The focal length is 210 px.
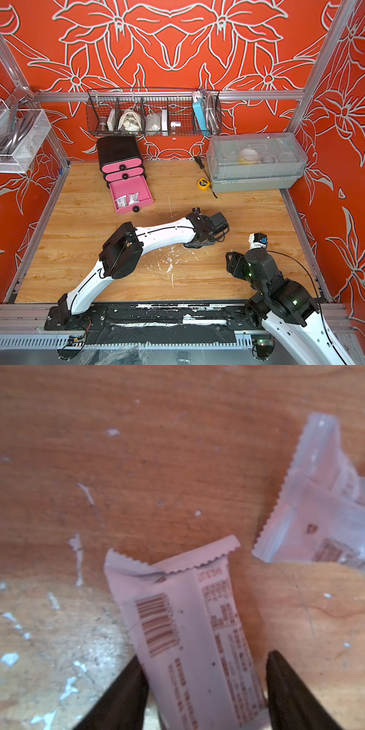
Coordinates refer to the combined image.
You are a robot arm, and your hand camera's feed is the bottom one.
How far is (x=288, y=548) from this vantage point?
3.12 inches

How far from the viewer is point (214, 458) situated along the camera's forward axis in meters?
0.088

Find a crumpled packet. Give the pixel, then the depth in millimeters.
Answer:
(356, 529), 62 millimeters

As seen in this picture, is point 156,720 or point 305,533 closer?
point 305,533

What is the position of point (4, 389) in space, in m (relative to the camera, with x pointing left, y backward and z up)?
(0.066, -0.084, 0.055)

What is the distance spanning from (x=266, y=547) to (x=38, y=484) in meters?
0.095

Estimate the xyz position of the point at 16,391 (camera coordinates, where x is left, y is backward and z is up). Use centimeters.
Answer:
(6.2, -8.4, 5.5)

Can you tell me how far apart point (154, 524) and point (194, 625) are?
0.042 meters

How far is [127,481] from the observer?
0.089 m

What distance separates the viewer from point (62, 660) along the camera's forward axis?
3.80 inches

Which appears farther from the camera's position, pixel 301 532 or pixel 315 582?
pixel 315 582

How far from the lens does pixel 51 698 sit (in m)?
0.098

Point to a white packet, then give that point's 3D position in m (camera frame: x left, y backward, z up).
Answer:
(186, 636), at (-0.002, -0.080, -0.031)

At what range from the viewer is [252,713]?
0.082 m

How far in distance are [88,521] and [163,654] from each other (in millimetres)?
57

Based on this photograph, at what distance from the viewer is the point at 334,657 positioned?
0.328 ft

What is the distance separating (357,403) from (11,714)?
19.8 cm

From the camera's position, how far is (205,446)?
88 millimetres
